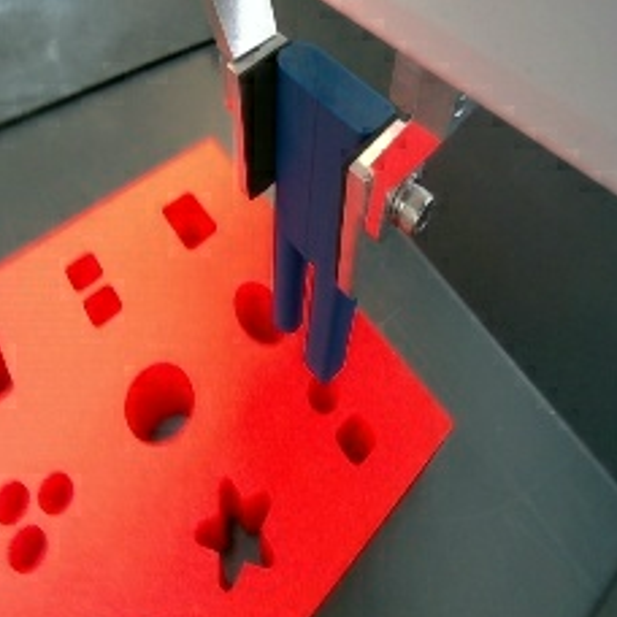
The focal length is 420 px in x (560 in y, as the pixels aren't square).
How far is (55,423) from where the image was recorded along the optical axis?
0.690 feet

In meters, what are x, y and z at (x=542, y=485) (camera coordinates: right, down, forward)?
(0.149, 0.085, 0.275)

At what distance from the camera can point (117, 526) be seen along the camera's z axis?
19.2cm

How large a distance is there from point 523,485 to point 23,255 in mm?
334

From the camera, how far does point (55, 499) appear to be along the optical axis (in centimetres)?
20.1

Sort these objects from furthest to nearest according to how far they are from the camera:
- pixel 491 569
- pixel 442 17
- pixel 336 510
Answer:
pixel 491 569
pixel 336 510
pixel 442 17

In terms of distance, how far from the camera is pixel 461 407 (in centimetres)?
29.4

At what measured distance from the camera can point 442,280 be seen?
342 millimetres

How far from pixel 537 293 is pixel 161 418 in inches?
10.01

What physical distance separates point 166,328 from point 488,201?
8.96 inches

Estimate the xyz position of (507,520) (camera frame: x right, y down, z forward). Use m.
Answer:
(0.121, 0.097, 0.263)

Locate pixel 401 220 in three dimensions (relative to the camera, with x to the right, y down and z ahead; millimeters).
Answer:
(25, -18, 113)

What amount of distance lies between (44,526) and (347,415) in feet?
0.498

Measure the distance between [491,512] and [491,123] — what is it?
190 millimetres

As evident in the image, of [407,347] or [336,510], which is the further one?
[407,347]

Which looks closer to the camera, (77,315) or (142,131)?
(77,315)

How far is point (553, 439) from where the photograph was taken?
29.0 centimetres

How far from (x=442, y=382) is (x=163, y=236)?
20.5 cm

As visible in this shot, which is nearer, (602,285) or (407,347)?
(602,285)

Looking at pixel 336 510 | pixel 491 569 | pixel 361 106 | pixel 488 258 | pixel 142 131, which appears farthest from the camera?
pixel 142 131

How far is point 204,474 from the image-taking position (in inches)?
8.16

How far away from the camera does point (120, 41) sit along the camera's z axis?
41.4cm

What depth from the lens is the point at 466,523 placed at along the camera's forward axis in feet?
0.852
